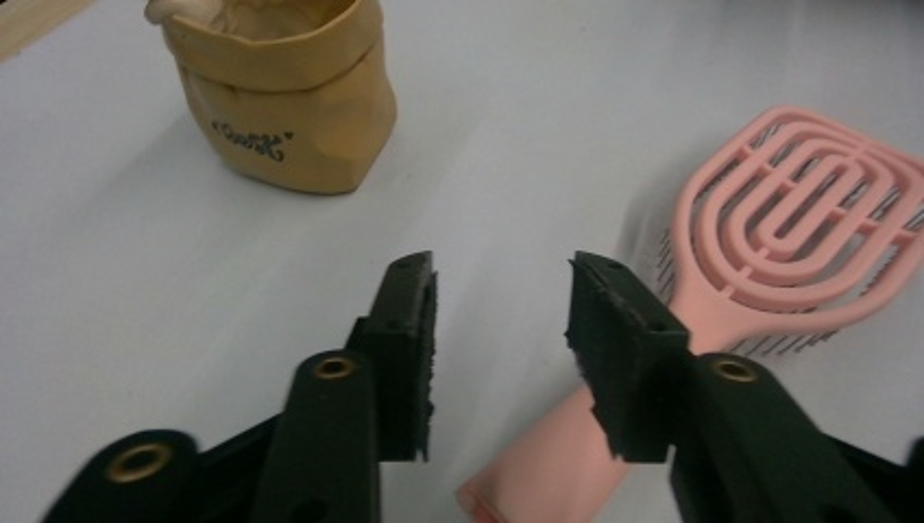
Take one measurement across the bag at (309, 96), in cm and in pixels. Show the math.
True size ~ 8.1 cm
Endpoints: (186, 96), (393, 96)
Apparent size = 393 - 186 = 207 px
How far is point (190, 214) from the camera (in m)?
0.21
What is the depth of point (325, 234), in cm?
20.3
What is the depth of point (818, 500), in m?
0.05
